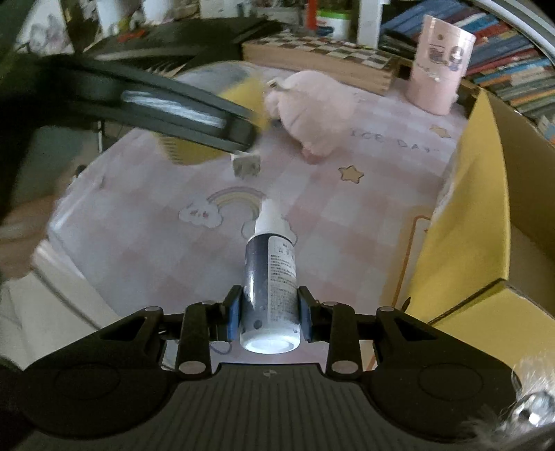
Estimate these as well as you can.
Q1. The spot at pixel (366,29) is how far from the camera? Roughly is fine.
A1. That's 15 in.

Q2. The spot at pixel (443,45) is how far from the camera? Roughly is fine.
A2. That's 9 in.

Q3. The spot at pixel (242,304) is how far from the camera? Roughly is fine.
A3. That's 5 in.

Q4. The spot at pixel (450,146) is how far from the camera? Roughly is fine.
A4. That's 11 in.

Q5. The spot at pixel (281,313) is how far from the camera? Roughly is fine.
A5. That's 5 in.

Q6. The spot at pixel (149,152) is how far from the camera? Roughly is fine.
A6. That's 11 in.

